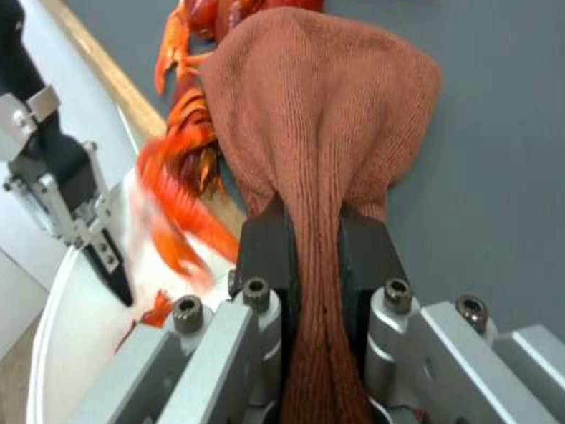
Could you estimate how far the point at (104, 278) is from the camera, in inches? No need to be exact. around 11 in
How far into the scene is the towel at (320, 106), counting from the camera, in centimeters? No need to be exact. around 14 cm
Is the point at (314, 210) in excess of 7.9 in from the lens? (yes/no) no
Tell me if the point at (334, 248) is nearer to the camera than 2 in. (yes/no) no
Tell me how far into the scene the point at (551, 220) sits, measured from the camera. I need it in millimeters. around 142 mm
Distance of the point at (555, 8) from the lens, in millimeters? around 192 mm
